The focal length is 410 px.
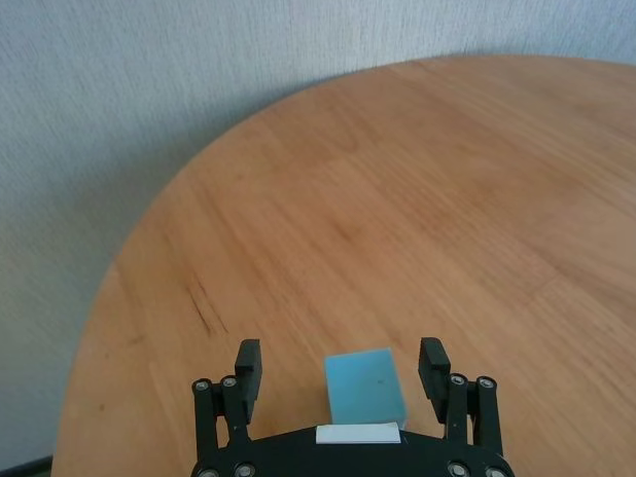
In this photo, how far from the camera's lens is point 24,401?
2.202 ft

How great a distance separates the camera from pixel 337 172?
31.0cm

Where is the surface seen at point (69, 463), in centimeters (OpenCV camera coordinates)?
(-11.2, 10.2, 17.9)

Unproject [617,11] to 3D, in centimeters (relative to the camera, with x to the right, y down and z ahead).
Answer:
(34.1, -25.8, 46.1)

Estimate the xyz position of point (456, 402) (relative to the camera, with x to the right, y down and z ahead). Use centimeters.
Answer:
(4.5, 5.4, 13.1)

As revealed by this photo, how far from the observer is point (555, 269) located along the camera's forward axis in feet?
0.79

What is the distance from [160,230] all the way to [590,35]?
1.718 ft

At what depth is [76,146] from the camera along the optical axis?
1.285 feet

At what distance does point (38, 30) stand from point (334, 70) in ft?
0.84

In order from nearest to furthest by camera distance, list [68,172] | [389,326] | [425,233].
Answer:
[389,326], [425,233], [68,172]

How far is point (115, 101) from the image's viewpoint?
37.2 cm

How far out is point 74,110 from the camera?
36.7 cm

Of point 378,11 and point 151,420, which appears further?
point 378,11

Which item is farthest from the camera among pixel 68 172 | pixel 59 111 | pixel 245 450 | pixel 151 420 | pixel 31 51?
pixel 68 172

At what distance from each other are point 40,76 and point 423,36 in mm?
359

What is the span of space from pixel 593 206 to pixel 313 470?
10.57 inches

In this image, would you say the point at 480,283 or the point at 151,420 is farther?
the point at 480,283

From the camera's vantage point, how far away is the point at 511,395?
0.19 metres

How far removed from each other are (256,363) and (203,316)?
0.273ft

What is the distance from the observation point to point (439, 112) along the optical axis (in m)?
0.36

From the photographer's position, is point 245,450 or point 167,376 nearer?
point 245,450

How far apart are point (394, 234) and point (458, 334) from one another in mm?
77

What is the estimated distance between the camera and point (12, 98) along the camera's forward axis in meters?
0.35
